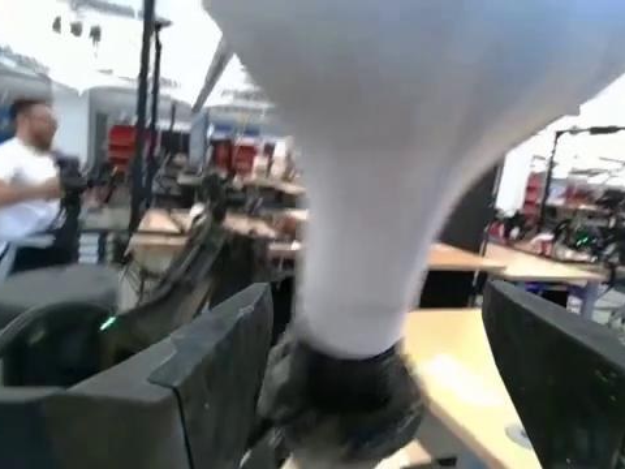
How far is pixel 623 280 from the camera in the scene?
2584 millimetres

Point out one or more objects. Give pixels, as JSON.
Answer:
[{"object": "lightbulb", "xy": [422, 143]}]

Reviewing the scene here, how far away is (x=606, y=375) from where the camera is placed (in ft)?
0.203

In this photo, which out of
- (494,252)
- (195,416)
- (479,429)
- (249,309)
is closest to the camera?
(195,416)

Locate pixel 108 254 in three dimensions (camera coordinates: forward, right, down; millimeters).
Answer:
(1841, -869, 86)

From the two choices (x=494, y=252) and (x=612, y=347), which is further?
(x=494, y=252)

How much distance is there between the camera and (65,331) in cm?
22.3

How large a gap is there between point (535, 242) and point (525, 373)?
10.157 feet

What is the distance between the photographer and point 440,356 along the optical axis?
3.133ft

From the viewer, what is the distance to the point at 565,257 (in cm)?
258.4

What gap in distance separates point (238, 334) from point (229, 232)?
383 millimetres

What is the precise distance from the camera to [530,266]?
2.253 m

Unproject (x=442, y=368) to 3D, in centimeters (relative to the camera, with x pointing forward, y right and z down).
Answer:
(91.4, 28.6, 29.4)

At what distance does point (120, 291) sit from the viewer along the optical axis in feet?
0.774

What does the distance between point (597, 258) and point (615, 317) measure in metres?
1.003

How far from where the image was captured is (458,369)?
2.932 ft

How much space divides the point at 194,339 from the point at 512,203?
3.695m

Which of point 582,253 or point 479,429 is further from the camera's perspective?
point 582,253
